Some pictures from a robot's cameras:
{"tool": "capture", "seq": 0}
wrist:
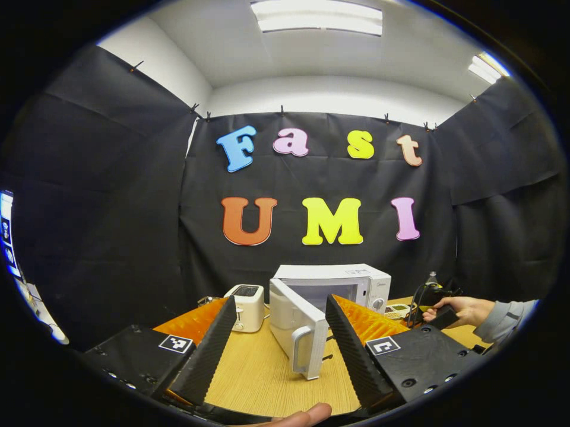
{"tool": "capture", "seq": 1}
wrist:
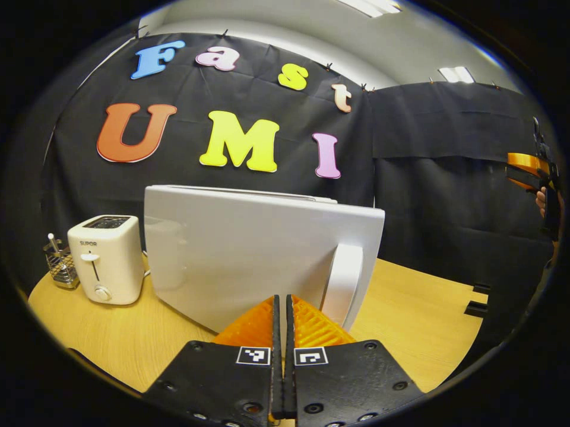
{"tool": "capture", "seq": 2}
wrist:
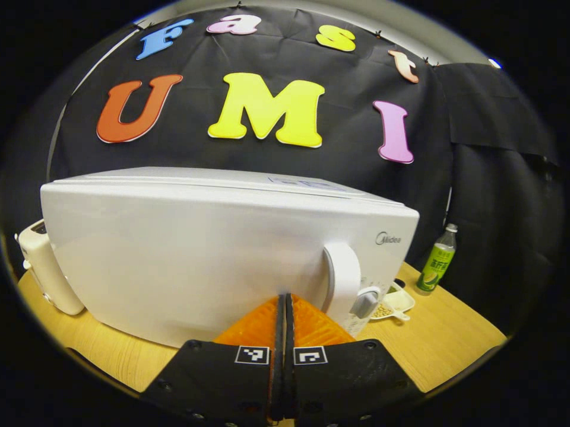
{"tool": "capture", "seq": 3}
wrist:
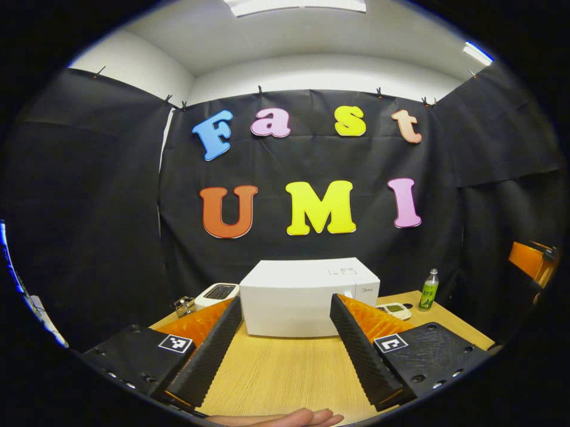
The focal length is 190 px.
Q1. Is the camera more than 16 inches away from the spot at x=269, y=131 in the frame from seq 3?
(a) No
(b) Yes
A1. b

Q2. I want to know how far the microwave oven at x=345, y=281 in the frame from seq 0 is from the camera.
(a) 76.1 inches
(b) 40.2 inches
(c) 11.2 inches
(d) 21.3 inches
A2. d

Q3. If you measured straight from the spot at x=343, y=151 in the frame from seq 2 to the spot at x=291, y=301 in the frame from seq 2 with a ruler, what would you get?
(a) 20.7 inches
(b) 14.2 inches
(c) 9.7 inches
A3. a

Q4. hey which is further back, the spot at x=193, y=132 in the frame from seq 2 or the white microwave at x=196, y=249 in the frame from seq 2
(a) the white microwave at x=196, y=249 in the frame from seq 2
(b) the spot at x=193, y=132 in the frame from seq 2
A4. b

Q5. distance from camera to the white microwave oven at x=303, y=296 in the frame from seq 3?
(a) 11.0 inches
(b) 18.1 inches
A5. b

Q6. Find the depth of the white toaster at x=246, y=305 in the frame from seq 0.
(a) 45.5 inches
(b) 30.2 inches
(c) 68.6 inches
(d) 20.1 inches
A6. d

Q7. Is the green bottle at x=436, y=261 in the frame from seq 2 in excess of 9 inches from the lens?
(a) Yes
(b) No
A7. a

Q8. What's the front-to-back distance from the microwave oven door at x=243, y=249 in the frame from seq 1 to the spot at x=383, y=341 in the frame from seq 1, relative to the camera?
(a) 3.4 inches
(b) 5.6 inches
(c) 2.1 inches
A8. c

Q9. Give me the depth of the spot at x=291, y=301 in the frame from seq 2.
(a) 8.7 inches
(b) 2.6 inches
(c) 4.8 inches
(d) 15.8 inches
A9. c

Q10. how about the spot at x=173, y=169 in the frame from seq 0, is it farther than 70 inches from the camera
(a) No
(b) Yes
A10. a

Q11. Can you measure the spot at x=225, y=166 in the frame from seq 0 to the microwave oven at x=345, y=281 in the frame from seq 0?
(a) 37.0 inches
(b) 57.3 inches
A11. a

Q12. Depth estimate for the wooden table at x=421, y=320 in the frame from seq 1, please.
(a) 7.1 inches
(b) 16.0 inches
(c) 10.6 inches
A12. c

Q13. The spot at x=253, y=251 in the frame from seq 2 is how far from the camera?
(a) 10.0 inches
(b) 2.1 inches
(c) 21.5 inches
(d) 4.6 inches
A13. d

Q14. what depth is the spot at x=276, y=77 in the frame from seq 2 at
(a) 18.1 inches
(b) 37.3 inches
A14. a

